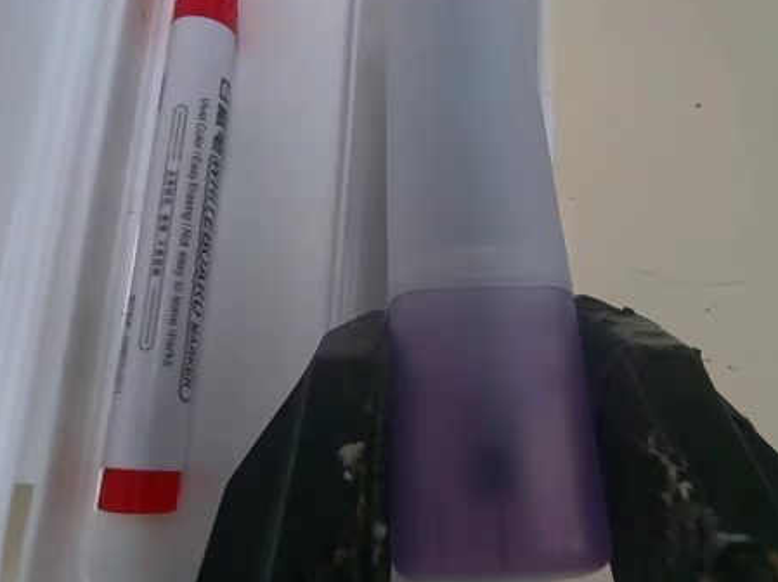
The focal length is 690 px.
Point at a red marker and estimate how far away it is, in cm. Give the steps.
Position in the image: (167, 309)
Opposite edges: (144, 202), (217, 213)
Size in the image = √((217 − 144)² + (213 − 202)²) = 74 px
True size ≈ 1.4 cm
Distance = focal length × true size / size in the image = 690 × 1.4 / 74 = 13.1 cm
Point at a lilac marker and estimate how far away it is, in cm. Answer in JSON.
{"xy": [498, 487], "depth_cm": 7.8}
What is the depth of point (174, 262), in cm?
12.7
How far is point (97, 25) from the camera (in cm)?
14.5
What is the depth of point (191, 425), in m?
0.13
